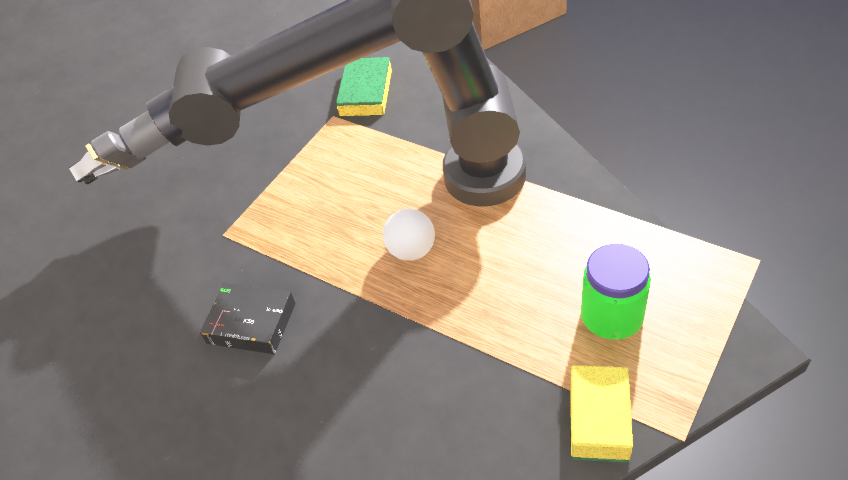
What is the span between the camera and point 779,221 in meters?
1.893

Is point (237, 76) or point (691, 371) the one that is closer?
point (691, 371)

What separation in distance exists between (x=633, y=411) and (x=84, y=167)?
0.738 m

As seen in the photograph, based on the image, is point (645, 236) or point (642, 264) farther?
point (645, 236)

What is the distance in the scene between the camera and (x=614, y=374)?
2.766 ft

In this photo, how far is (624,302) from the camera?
0.852 meters

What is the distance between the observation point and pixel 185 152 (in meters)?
1.212

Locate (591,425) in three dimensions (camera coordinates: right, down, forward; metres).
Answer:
(0.173, 0.191, 0.809)

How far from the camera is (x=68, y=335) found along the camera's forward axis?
3.317 ft

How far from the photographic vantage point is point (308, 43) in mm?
912

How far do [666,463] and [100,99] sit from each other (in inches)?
49.13

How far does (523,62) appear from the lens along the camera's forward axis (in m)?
2.386

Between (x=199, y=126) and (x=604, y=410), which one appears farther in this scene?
(x=199, y=126)

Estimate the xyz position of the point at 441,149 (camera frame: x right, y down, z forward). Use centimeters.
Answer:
(2.6, -13.3, 115.2)

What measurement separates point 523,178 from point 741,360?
1.195 feet

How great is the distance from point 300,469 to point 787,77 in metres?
1.919

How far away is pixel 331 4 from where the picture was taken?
1.425 m
